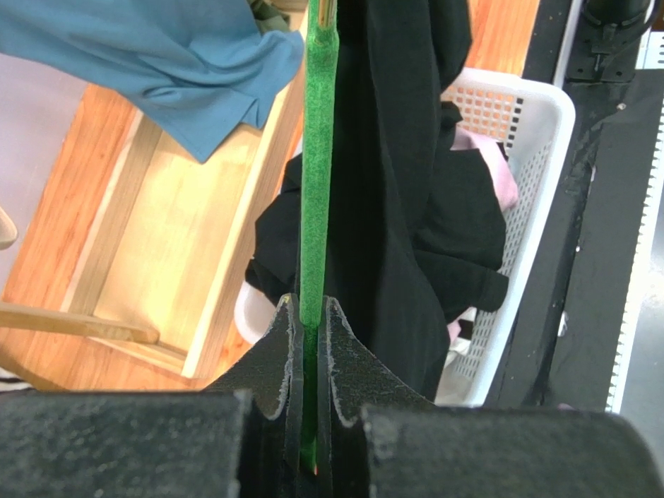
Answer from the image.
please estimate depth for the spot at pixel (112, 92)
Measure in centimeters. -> I'd say 77.3 centimeters.
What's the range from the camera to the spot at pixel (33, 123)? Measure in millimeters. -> The depth is 721 millimeters.
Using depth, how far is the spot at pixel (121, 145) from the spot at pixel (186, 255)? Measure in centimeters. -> Estimated: 24.4 centimeters.
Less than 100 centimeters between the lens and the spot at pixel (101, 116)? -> Yes.
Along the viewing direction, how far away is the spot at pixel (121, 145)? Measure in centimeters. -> Close to 73.7 centimeters.
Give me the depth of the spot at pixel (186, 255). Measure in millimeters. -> Approximately 644 millimeters.
